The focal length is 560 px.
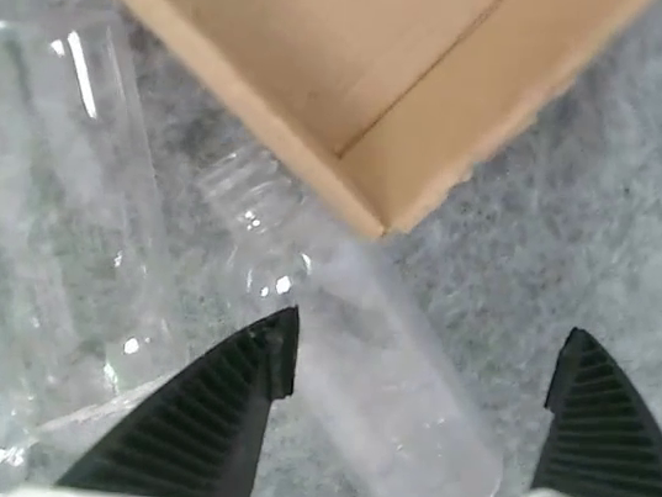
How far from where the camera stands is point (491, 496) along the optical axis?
203 mm

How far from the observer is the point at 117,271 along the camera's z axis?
0.14 m

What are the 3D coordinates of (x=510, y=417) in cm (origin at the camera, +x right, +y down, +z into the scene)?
(6.0, 5.7, 19.2)

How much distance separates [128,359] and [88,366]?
0.01 meters

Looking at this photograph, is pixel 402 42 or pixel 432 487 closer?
pixel 402 42

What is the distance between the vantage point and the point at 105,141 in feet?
0.43

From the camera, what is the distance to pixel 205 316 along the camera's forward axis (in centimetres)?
15.5

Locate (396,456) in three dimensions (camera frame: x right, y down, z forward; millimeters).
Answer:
(21, 69, 188)

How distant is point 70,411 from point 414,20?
140mm

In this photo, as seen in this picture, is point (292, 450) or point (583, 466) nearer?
point (583, 466)

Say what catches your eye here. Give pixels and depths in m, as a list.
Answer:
- bottle (354,358): 0.171 m

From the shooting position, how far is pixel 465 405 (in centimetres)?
18.7

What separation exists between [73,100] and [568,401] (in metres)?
0.12

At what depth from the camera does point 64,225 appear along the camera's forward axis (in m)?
0.14

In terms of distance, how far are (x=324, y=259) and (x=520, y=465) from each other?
0.11 meters

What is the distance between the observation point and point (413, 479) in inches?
7.59

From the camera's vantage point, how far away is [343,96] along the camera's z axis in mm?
142
